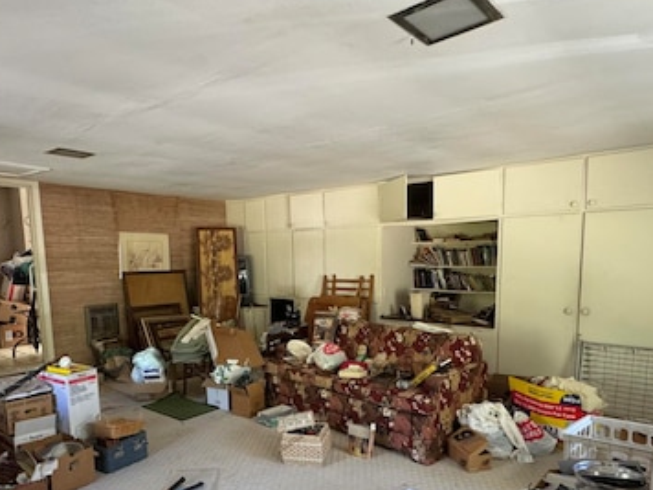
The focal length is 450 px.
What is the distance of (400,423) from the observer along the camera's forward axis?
2.96 m

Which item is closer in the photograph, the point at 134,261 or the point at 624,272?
the point at 624,272

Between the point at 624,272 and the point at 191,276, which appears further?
the point at 191,276

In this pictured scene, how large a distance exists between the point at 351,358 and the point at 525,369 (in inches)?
66.9

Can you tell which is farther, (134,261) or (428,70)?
(134,261)

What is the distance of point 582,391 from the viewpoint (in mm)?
3376

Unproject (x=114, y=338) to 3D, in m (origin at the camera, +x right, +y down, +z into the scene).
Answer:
(-2.61, 1.19, 5.38)

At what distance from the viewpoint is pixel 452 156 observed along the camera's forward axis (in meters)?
4.03

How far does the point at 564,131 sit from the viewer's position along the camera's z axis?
128 inches

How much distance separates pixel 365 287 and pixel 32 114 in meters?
3.62

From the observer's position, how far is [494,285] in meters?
4.64

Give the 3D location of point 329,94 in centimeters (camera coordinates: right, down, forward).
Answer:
(1, -73, 244)

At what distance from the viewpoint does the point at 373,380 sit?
3.34 metres

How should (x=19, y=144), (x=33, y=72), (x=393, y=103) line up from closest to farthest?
(x=33, y=72), (x=393, y=103), (x=19, y=144)

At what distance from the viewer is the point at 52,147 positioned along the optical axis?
342 cm

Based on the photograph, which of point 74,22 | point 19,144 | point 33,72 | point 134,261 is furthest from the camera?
point 134,261

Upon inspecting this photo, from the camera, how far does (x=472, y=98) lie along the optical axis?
2549 mm

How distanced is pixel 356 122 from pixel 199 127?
3.24 feet

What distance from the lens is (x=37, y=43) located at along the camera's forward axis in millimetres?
1833

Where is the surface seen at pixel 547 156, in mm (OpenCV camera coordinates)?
(1907, -709, 4050)

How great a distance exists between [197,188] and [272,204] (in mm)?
1184

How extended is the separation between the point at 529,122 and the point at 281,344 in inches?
123

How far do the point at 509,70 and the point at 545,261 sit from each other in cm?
238
